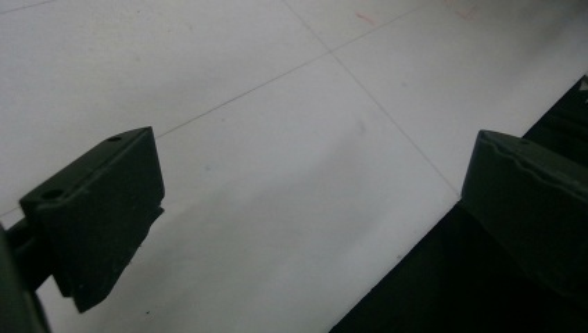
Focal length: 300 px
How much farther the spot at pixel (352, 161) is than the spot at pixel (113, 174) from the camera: 0.087 metres.
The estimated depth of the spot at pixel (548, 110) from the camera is 0.201 metres.
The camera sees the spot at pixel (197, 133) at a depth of 0.139 metres.
